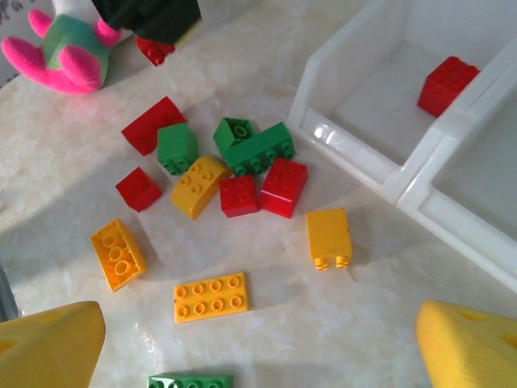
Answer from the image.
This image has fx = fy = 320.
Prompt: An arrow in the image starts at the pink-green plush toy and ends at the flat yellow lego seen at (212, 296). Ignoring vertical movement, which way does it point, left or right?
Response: right

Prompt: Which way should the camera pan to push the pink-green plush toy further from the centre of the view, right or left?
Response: right

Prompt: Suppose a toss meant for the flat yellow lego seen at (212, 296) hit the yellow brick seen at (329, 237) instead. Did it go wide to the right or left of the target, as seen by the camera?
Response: right

